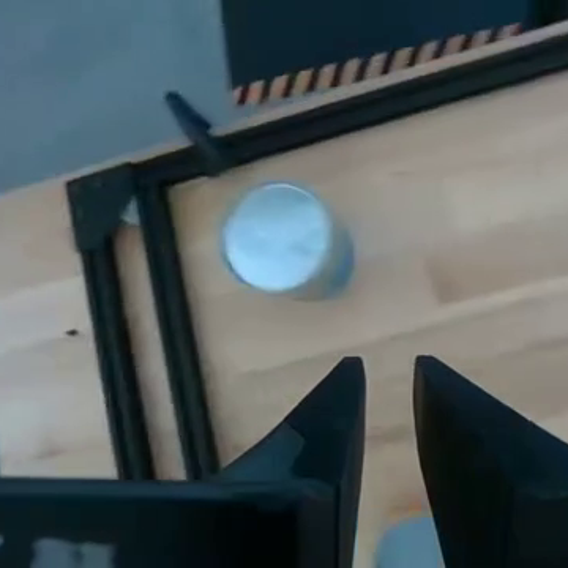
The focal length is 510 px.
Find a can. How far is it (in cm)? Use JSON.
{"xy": [286, 239], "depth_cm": 30.1}
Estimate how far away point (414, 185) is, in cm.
38.7
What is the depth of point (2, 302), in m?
0.438
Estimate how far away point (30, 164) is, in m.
1.438
